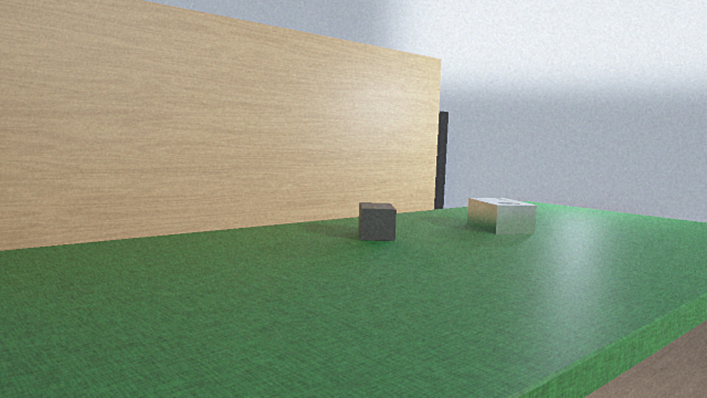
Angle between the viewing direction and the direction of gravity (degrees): 84
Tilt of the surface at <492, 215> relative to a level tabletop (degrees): 90
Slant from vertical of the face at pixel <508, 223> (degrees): 0
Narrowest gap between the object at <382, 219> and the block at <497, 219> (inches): 6.4
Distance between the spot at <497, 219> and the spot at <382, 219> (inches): 7.9
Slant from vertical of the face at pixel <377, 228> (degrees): 0
